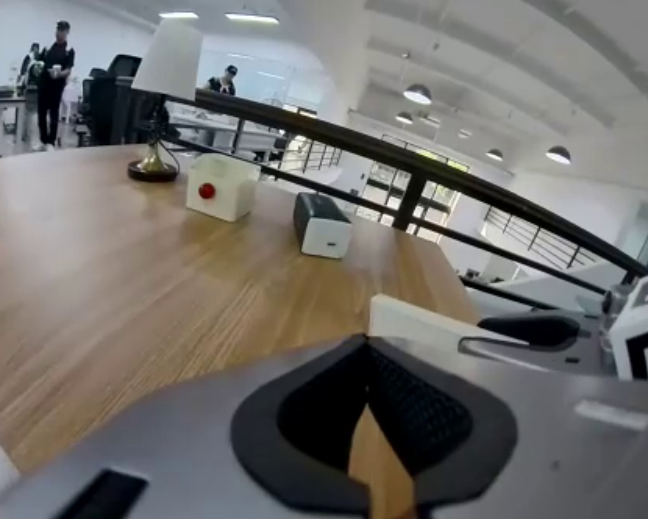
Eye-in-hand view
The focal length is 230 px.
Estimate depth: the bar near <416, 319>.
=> Approximately 21.8cm.
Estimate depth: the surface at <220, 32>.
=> Approximately 341.6cm.
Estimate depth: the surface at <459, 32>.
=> Approximately 226.3cm.
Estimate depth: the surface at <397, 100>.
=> Approximately 450.8cm.
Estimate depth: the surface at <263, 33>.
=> Approximately 326.0cm.
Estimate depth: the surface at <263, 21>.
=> Approximately 302.1cm.
